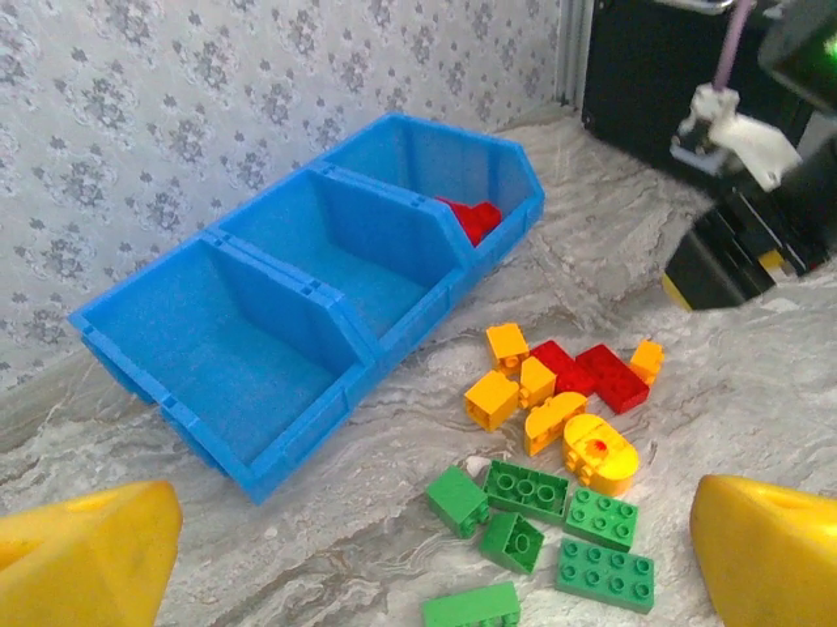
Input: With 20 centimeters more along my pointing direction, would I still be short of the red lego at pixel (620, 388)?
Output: Yes.
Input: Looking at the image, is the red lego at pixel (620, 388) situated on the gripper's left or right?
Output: Easy: right.
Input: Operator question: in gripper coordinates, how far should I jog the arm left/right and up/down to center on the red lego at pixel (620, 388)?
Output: Move the gripper 17.1 centimeters to the right and 18.6 centimeters down.
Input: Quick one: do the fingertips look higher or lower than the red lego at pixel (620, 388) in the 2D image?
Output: In the 2D image, the fingertips appear lower than the red lego at pixel (620, 388).
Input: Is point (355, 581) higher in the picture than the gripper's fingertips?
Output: No.
